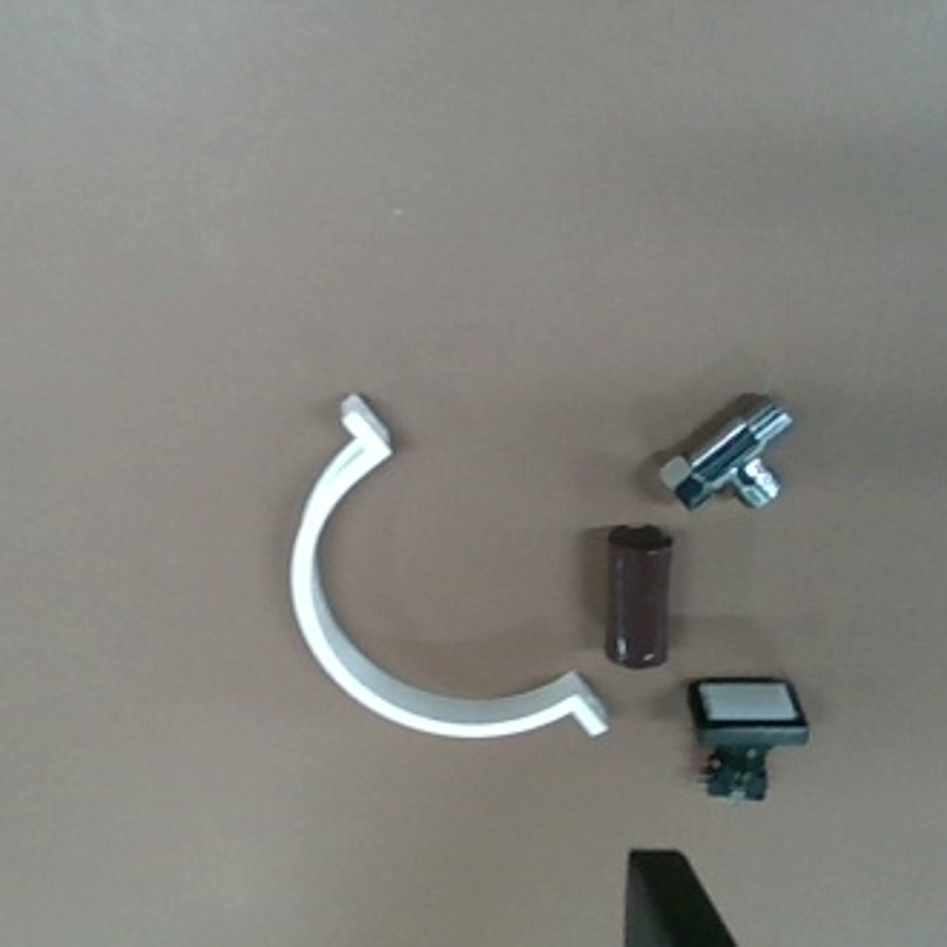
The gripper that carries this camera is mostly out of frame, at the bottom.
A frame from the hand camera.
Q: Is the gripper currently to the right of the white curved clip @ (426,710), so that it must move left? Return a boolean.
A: False
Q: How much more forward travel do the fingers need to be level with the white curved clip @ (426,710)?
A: 0.375 meters
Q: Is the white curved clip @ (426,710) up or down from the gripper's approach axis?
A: Down
